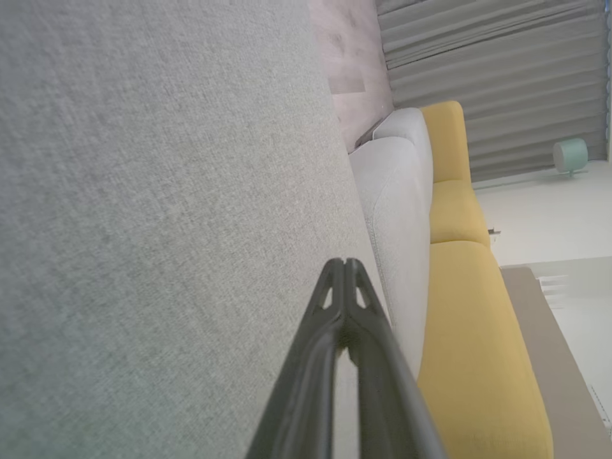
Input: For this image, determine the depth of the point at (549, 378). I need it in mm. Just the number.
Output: 1045
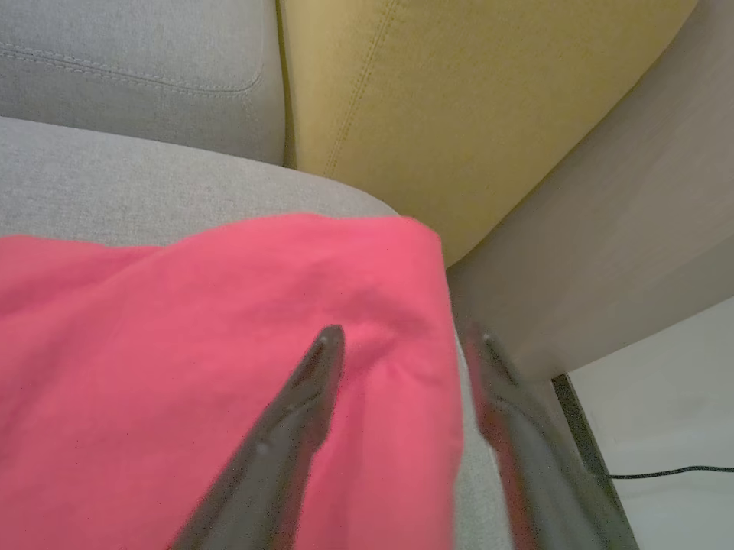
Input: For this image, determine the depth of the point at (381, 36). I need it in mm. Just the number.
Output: 329
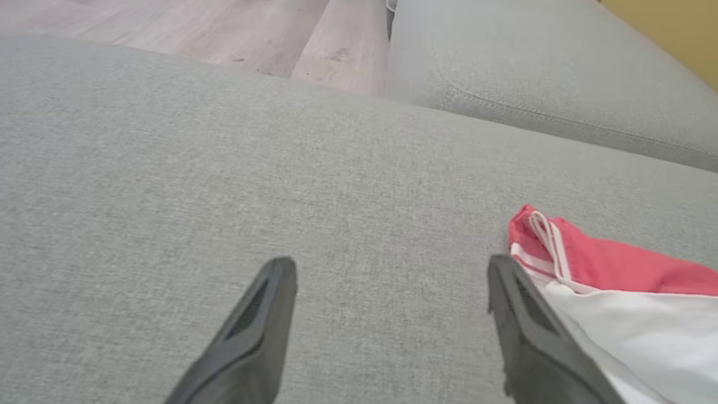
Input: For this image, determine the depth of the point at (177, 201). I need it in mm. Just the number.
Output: 252
